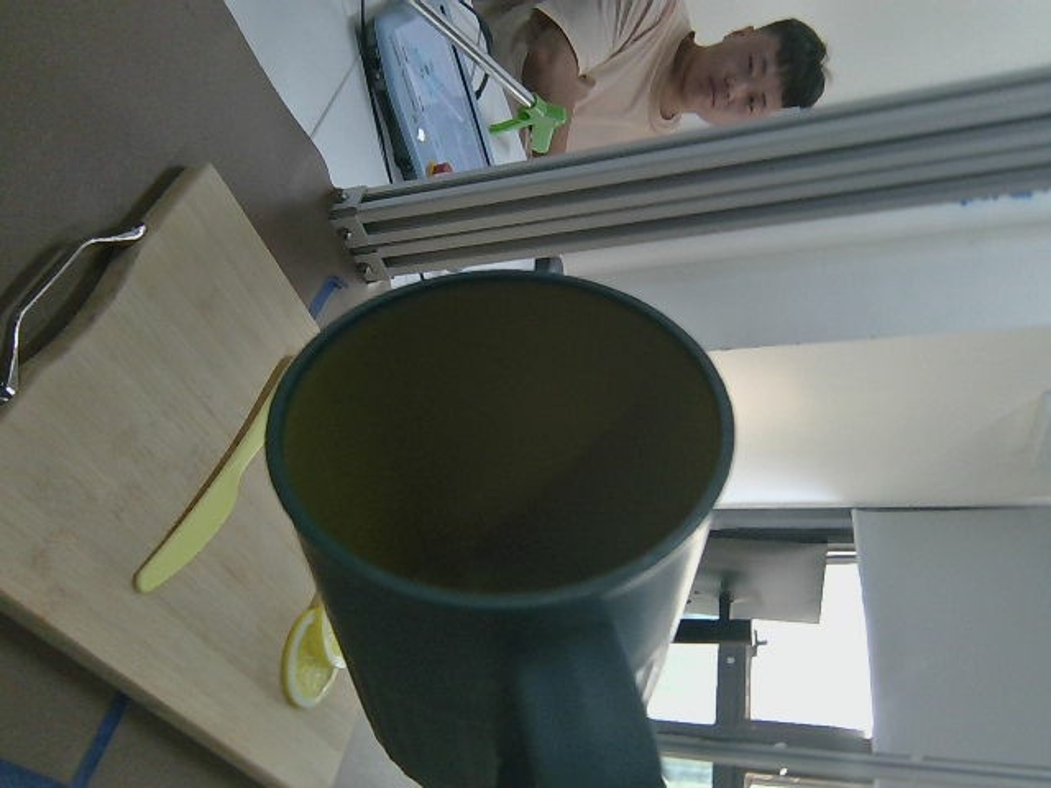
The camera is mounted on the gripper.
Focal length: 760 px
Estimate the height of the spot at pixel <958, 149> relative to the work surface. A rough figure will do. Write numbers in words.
four hundred five millimetres
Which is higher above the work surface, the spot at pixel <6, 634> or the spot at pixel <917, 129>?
the spot at pixel <917, 129>
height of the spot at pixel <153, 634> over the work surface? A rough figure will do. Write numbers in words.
fifteen millimetres
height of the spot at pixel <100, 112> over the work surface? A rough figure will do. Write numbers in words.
zero millimetres
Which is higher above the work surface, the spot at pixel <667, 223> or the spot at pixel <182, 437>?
the spot at pixel <667, 223>
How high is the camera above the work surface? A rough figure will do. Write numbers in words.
three hundred ten millimetres
